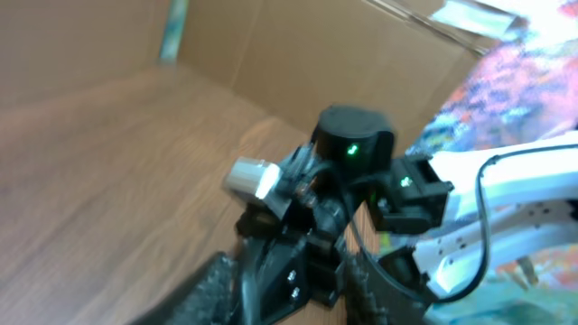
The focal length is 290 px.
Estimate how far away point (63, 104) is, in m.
0.613
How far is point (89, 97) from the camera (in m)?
0.666
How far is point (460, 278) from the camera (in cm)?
38.8
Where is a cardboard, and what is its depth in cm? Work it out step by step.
Position in the image: (305, 54)
Edges: (185, 28), (451, 92)
Size in the image = √((451 − 185)² + (92 − 28)²) = 274 px
Physical size ≈ 82.0 cm
Distance = focal length × physical size / size in the image = 290 × 82.0 / 274 = 86.8 cm
